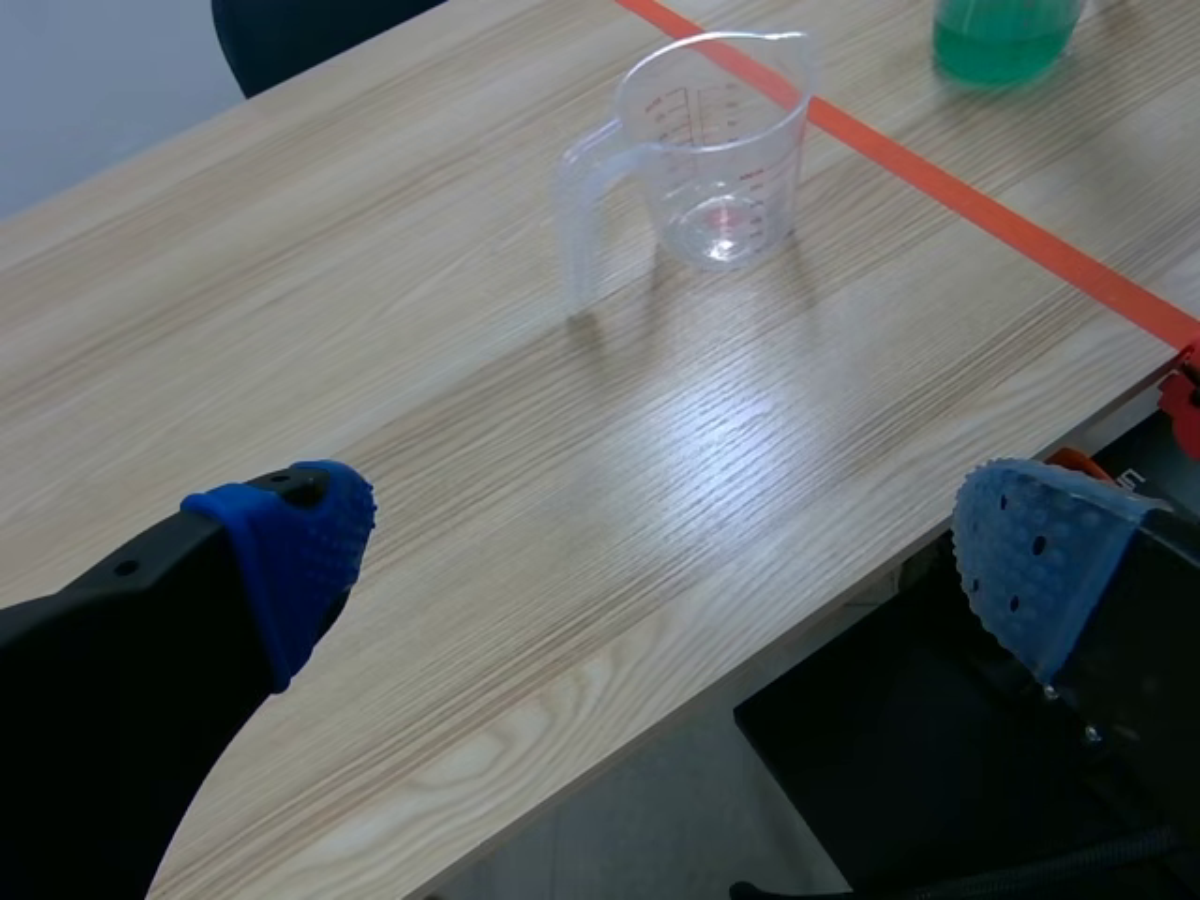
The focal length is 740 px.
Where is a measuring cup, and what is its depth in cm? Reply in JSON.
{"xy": [685, 132], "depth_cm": 39.0}
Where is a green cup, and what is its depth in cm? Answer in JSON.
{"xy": [989, 42], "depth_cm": 41.3}
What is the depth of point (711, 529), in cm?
31.4
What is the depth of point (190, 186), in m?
0.537
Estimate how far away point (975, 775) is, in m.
0.443
